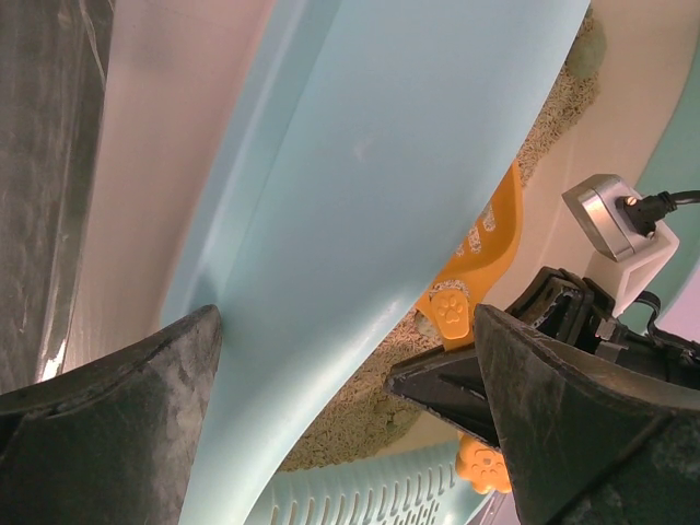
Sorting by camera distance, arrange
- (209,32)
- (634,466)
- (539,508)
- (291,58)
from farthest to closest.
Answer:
(209,32) → (291,58) → (539,508) → (634,466)

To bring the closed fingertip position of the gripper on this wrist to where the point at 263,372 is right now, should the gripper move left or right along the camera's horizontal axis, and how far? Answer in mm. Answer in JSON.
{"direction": "left", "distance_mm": 27}

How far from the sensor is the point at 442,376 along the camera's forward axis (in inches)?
9.83

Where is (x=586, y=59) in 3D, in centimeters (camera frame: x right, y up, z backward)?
(18.9, 16.5, -34.1)

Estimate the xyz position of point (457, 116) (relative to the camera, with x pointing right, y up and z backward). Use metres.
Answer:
(0.028, 0.039, -0.113)

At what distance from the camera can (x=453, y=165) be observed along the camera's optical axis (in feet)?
0.380

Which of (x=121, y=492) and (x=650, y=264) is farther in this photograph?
(x=650, y=264)

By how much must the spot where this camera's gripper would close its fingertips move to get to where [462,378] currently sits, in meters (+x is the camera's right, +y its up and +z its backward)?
(0.065, -0.048, -0.095)

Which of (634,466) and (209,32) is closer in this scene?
(634,466)

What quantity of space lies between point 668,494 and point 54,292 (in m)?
0.177

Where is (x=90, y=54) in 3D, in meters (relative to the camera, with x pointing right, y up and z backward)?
(-0.080, 0.063, -0.128)

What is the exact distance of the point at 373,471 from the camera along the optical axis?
11.22 inches

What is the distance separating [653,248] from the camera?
20.4 centimetres

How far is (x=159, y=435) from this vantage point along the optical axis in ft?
0.331

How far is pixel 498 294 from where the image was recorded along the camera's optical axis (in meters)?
0.438

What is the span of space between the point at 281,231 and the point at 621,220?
174 mm

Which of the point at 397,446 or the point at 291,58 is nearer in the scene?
the point at 291,58

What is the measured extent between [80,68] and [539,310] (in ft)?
0.723

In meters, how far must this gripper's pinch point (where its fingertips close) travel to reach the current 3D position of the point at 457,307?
0.108

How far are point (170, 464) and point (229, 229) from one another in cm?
6.7

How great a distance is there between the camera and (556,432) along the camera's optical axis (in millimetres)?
91

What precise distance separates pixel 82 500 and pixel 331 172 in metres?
0.093

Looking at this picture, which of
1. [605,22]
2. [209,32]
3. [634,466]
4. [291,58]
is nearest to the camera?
[634,466]

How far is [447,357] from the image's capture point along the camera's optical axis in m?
0.248

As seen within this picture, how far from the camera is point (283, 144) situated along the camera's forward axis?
12.7 centimetres

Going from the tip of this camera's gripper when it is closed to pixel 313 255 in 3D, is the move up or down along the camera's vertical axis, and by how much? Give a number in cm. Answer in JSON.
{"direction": "up", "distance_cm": 2.1}
